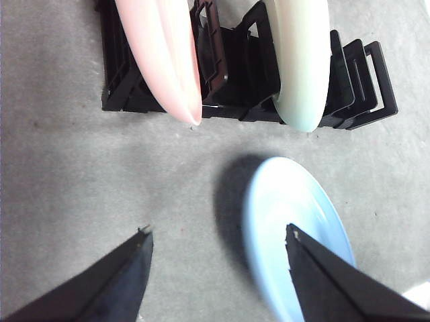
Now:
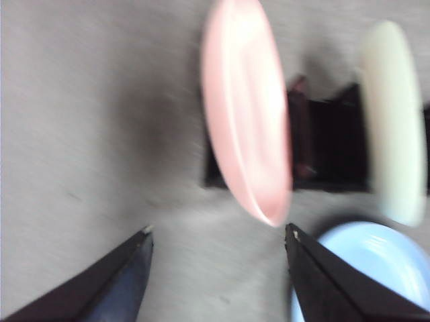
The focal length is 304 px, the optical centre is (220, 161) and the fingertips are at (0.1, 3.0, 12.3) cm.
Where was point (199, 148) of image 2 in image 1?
[96, 65]
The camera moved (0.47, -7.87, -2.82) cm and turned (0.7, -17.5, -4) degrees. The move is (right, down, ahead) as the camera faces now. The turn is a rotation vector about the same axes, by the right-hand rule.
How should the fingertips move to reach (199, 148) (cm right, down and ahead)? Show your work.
Match in image 1: (96, 65)
Lens distortion: small
With the camera's turn undone = (96, 65) rotated by (-0.7, 17.5, 4) degrees = (201, 71)
Shift in y = 71 − 148 = -77 px
Pixels from centre = 71 − 161 = -90 px
Depth = (focal length × move down − pixels from centre × move ahead) ÷ shift = (304 × (-7.87) − (-90) × (-2.82)) ÷ (-77) = (-2392.48 − 253.8) ÷ (-77) = -2646.28 ÷ (-77) = 34.4 cm
Right of the camera = (x − centre x) × depth ÷ focal length = (199 − 220) × 34.4 ÷ 304 = -2.4 cm
Down from the camera = (y − centre y) × depth ÷ focal length = (148 − 161) × 34.4 ÷ 304 = -1.5 cm
Offset = (right, down, depth) − fingertips = (-2.4, -1.5, 34.4) − (0.1, 3.0, 12.3) = (-2.5, -4.5, 22.1) cm
Would the fingertips close on that exact spot? no
